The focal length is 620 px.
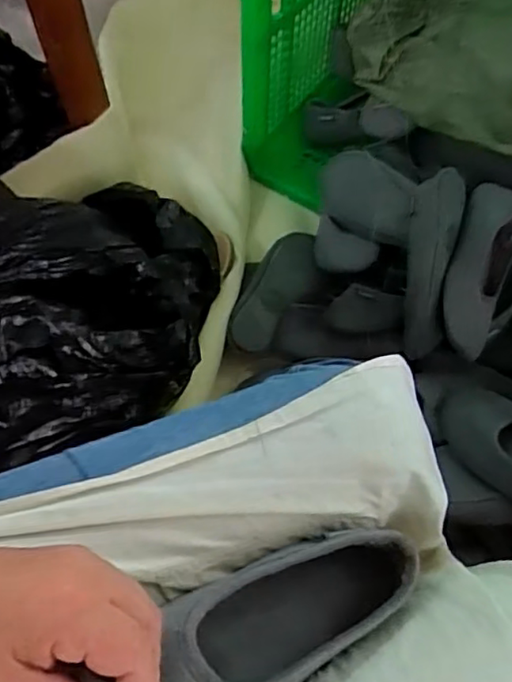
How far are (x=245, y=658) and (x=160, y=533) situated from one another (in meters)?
0.087

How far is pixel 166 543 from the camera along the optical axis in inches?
14.53

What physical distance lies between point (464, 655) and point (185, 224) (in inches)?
23.60

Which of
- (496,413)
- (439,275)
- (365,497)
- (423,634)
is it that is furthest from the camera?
(439,275)

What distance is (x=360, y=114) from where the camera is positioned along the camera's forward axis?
3.222ft

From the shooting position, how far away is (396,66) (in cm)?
92.7

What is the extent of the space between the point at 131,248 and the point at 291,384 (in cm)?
28.9

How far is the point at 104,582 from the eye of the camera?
0.903 ft

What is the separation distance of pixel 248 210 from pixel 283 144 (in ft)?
0.400

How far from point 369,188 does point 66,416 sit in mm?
519

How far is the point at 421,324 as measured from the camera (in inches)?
31.69

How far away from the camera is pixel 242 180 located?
1058 mm

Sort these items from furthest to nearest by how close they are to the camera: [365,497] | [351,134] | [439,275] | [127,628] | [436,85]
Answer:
1. [351,134]
2. [436,85]
3. [439,275]
4. [365,497]
5. [127,628]

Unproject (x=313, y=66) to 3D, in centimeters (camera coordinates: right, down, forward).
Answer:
(9.5, -44.5, 103.6)

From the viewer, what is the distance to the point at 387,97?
95.1cm

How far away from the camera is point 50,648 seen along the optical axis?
0.250 meters

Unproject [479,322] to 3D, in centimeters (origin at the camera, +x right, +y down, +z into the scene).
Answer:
(28.2, -2.3, 77.6)

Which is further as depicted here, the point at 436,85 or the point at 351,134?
the point at 351,134

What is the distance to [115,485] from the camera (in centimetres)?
38.0

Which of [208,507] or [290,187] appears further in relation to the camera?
[290,187]

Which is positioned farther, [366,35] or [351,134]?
[351,134]

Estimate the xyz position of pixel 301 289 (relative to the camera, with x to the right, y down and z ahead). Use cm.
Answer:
(6.6, -7.4, 89.9)

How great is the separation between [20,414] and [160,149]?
0.548m
